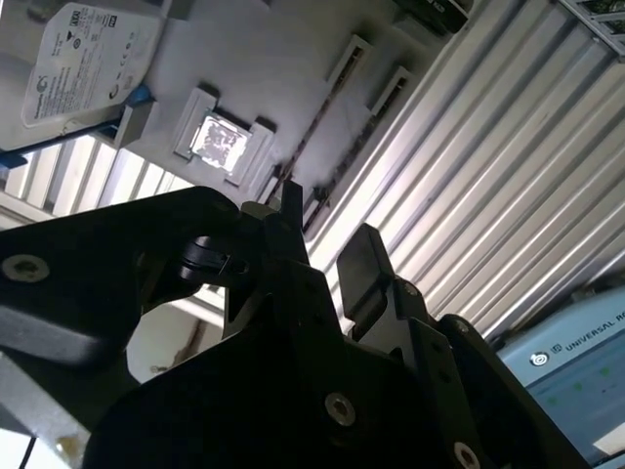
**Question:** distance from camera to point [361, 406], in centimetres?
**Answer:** Roughly 6.6 centimetres.

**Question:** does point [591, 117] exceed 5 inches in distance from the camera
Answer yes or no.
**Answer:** Yes

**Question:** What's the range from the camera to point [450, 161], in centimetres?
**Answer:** 31.0 centimetres.

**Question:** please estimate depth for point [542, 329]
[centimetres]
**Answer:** That's 35.3 centimetres.

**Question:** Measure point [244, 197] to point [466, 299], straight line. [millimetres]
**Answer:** That's roughly 231 millimetres.

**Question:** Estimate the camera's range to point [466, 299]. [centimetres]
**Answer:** 37.1 centimetres.

